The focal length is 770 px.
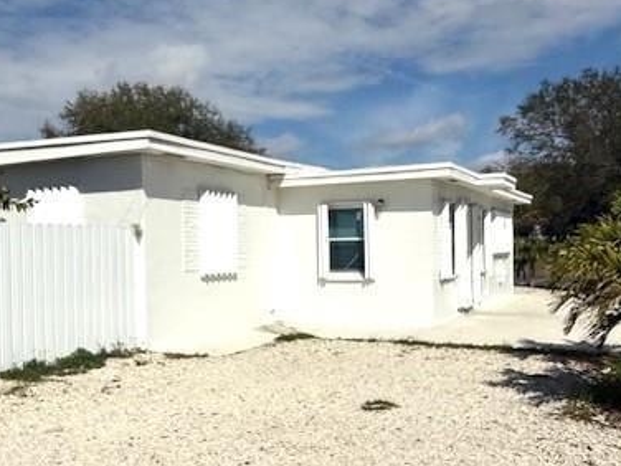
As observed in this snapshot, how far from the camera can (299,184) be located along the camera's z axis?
13799 mm

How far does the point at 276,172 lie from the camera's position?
44.6 feet

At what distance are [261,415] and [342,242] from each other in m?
7.12

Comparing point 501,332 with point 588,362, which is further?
point 501,332

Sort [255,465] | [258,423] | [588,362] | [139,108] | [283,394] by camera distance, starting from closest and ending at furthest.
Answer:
[255,465], [258,423], [283,394], [588,362], [139,108]

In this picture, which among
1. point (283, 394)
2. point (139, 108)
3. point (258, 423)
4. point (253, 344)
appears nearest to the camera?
point (258, 423)

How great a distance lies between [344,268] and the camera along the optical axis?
1385 cm

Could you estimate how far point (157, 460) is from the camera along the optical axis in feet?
18.1

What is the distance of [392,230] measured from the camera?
44.2ft

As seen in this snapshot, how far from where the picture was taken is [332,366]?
31.7 ft

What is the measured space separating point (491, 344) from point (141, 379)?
5.31 m

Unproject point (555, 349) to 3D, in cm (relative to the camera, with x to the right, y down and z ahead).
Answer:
(336, 161, 1081)

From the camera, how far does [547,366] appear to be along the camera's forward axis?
9.55 metres

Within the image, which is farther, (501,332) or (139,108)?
(139,108)

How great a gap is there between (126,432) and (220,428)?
796 mm

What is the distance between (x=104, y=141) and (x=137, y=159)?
1.68 feet

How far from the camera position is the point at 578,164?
3569cm

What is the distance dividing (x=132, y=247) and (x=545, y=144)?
30883 mm

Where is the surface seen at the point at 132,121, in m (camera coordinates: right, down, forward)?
(-7.71, -4.84, 32.85)

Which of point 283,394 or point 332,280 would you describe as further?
point 332,280

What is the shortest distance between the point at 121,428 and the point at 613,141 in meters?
32.5

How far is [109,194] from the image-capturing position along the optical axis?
10.7 m

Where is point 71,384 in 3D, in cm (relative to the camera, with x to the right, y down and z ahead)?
(-266, 168, 830)
